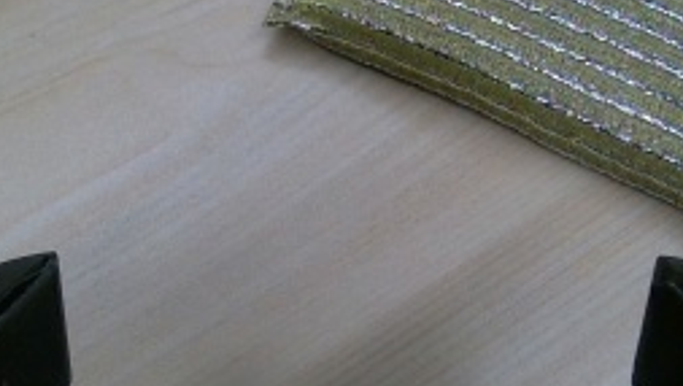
In this picture, how far from the camera is the sponge at pixel [589, 52]? Tell me briefly.
Along the camera's viewing axis, the sponge at pixel [589, 52] is 6.0 inches out.
Guess how far the point at [82, 371] is from the lens. Tell me briefly.
The estimated depth of the point at [82, 371] from the camera is 4.9 inches.
Depth reading at the point at [438, 141]? Tell me briefly.
Looking through the camera, the point at [438, 141] is about 6.0 inches away.
How far does the camera sit from the point at [557, 179]? Tell me briefly.
The depth of the point at [557, 179] is 5.9 inches.
Is the point at [120, 344] more remote from the camera than the point at [492, 95]? Reply YES or NO.
NO
